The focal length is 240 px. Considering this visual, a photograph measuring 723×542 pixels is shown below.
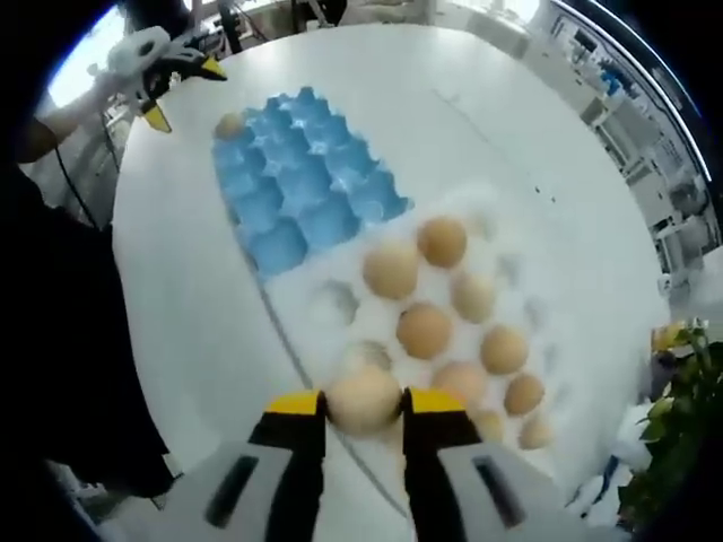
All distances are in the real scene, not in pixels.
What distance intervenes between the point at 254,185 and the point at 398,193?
0.441ft

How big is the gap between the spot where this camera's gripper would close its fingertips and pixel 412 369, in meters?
0.04

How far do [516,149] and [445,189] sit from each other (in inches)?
7.18

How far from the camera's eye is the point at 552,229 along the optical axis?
9.46 inches

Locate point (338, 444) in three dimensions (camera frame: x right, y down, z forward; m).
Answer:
(-0.023, 0.147, 0.172)

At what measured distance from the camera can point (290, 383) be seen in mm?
183

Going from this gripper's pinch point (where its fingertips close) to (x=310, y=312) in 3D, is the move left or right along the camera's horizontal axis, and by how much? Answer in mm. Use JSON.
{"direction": "left", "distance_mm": 51}

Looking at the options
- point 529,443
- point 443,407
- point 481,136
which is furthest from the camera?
point 481,136

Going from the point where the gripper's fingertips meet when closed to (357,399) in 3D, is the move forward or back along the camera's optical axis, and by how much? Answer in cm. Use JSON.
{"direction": "back", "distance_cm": 3.4}

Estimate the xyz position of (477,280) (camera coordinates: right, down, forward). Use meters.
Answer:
(0.087, 0.001, 0.169)

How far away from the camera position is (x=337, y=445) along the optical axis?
0.17 m

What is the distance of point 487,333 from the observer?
0.17 meters

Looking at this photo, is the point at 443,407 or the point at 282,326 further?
the point at 282,326

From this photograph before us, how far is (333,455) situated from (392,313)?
142 mm

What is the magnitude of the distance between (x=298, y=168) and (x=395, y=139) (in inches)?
5.11

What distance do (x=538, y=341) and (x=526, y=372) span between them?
0.116ft

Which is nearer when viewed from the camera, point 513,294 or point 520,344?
point 520,344

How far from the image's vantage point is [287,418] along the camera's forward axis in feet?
0.25

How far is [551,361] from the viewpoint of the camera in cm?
19.4

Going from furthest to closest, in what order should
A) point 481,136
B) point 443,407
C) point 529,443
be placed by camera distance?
point 481,136, point 529,443, point 443,407

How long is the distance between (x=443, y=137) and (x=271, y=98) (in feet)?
0.76

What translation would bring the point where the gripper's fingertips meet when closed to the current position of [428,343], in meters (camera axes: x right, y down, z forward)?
(0.034, -0.009, 0.032)

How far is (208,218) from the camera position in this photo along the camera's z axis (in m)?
0.21

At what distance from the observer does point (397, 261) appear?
0.560 feet

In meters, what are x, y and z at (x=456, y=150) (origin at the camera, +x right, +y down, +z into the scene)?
(0.118, -0.164, 0.255)

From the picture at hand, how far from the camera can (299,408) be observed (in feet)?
0.28

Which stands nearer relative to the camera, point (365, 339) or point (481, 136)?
point (365, 339)
